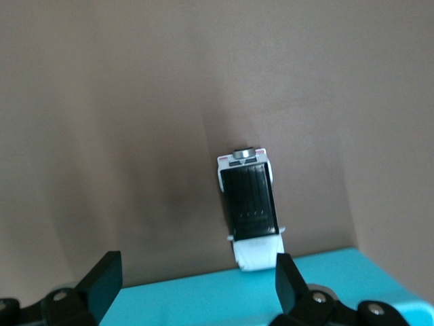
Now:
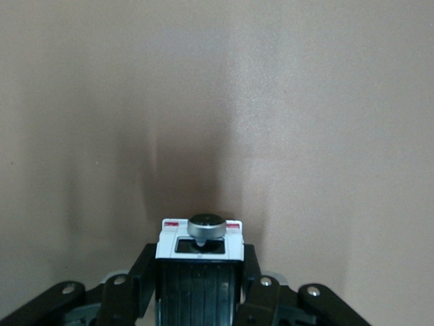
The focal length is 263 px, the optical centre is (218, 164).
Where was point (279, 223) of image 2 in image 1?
[290, 149]
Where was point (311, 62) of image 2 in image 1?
[283, 42]
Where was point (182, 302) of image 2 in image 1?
[240, 201]
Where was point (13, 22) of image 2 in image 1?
[107, 74]
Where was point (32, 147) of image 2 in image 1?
[133, 142]
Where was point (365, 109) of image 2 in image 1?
[327, 60]
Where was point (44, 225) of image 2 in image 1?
[151, 185]
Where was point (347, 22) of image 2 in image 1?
[299, 10]
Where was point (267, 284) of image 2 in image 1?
on the gripper
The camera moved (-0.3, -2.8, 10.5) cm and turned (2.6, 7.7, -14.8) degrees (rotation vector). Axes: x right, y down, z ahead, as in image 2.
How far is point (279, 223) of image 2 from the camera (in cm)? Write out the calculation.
In image 1: (290, 149)
Lens distortion: small
With the camera's turn undone = (290, 149) rotated by (-2.6, -7.7, 14.8) degrees = (253, 175)
Shift in y = 175 − 223 = -48 px
Pixels from centre = 175 − 164 = 11 px
Depth = (focal length × move down − pixels from centre × move ahead) / shift = (263 × (-2.8) − 11 × 10.5) / (-48) = (-736.4 − 115.5) / (-48) = -851.9 / (-48) = 17.7 cm
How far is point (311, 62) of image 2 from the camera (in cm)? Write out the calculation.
In image 1: (283, 42)
Lens distortion: small
With the camera's turn undone = (283, 42) rotated by (-2.6, -7.7, 14.8) degrees = (272, 75)
Shift in x = 272 − 311 = -39 px
Pixels from centre = 272 − 218 = 54 px
Depth = (focal length × move right − pixels from centre × move ahead) / shift = (263 × (-0.3) − 54 × 10.5) / (-39) = (-78.9 − 567) / (-39) = -645.9 / (-39) = 16.6 cm
